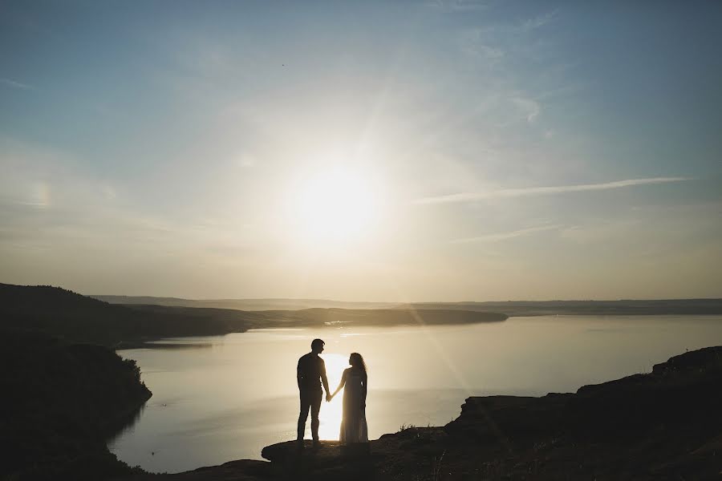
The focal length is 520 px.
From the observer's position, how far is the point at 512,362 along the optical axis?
2490 inches

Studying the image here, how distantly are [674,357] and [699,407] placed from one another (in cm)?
599

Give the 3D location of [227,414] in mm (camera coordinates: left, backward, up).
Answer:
(10283, -39750, -13371)

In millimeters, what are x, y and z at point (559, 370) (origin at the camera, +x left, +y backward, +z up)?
(-21125, -54938, -13870)

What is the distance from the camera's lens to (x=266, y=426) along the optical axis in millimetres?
35531

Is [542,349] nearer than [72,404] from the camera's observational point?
No

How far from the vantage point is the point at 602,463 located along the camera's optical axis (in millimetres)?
10477

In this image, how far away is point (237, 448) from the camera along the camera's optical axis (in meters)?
30.1

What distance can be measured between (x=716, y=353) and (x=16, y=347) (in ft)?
135

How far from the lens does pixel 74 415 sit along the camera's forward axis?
3309 cm

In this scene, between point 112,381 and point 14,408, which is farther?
point 112,381

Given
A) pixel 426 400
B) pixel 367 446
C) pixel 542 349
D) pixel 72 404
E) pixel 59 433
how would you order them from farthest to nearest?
pixel 542 349 > pixel 426 400 > pixel 72 404 > pixel 59 433 > pixel 367 446

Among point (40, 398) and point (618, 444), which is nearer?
point (618, 444)

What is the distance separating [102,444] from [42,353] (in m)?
12.1

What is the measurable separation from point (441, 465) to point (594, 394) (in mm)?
4320

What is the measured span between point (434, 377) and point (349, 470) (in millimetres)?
44837

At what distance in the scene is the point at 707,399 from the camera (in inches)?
465

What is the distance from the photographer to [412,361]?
69250 millimetres

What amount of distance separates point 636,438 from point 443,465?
4.40 m

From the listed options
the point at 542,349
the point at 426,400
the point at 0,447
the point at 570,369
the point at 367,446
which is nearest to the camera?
the point at 367,446

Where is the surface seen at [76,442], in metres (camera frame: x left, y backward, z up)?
(15.05, -27.33, -10.72)

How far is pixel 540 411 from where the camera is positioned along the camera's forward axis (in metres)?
14.3

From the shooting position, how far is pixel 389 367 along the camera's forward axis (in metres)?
64.0
